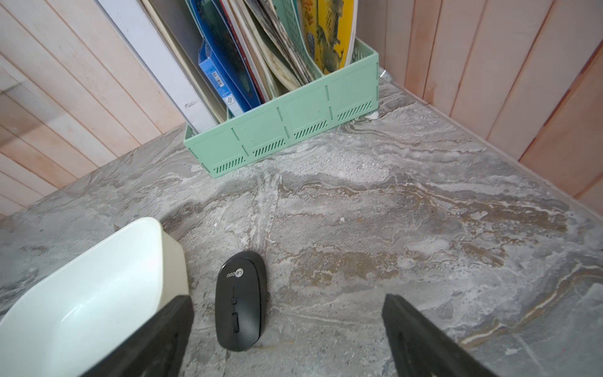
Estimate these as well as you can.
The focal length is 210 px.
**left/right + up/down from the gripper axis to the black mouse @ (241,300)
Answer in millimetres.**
54 mm left, then 122 mm down.

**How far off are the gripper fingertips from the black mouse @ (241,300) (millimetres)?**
162 mm.

